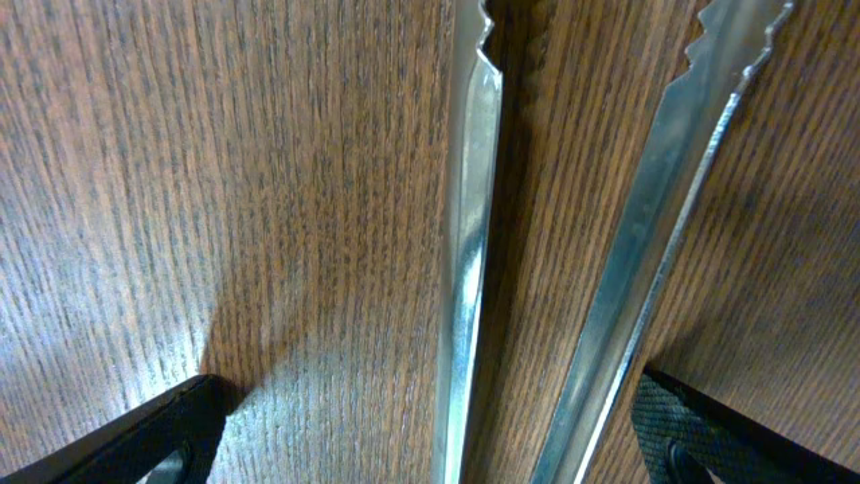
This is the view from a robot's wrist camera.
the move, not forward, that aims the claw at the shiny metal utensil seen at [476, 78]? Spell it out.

Right: one centimetre, up: seven centimetres.

